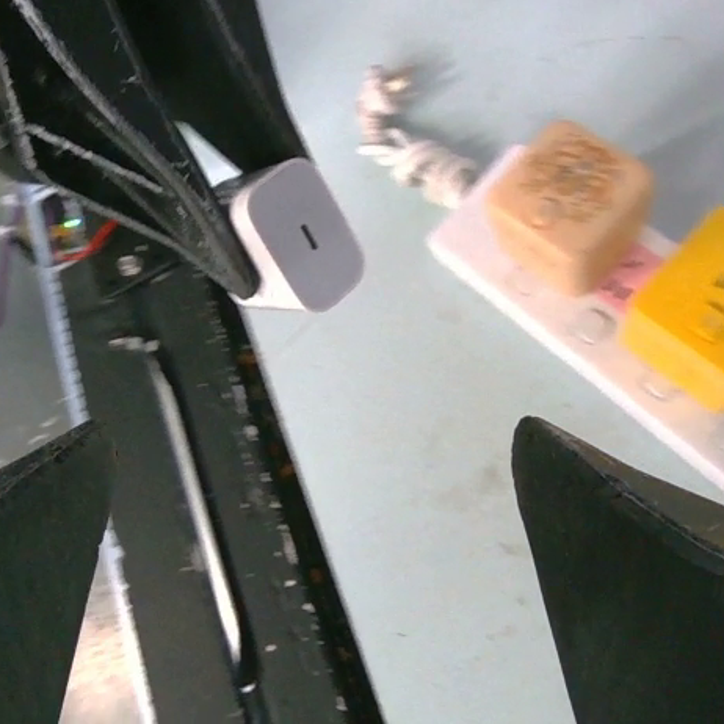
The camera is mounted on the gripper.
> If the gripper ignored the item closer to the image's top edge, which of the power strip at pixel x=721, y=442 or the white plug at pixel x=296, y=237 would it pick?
the power strip
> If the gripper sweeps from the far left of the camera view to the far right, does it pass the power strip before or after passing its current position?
after
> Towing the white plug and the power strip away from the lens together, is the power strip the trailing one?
no
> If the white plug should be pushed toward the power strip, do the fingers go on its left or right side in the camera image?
left
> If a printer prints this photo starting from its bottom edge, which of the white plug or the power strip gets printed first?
the power strip
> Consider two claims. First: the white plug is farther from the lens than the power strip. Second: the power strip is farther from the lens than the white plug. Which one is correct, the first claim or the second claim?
the second claim
